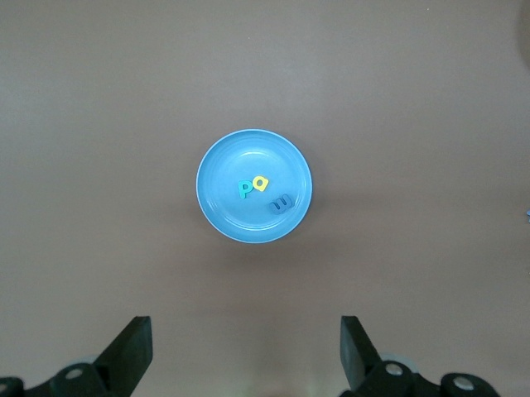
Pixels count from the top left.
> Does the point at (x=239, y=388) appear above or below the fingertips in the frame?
below
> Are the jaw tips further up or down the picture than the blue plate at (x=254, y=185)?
down
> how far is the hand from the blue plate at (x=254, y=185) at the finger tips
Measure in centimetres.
40.7cm
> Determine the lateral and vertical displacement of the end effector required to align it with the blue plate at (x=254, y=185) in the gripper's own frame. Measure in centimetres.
left by 1.3cm / up by 5.6cm
